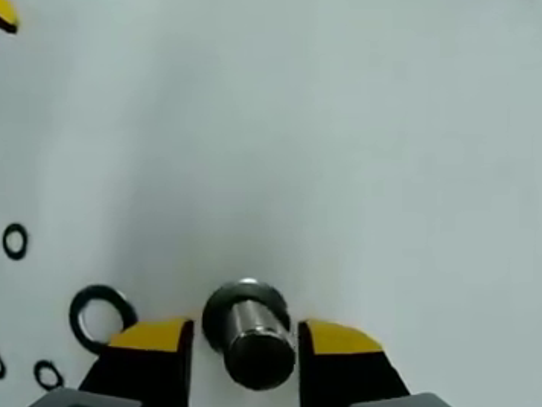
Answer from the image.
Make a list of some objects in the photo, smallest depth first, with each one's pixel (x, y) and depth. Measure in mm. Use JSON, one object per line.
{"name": "metal cylinder", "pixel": [247, 322], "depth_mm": 88}
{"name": "black rubber ring", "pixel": [104, 293], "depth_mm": 138}

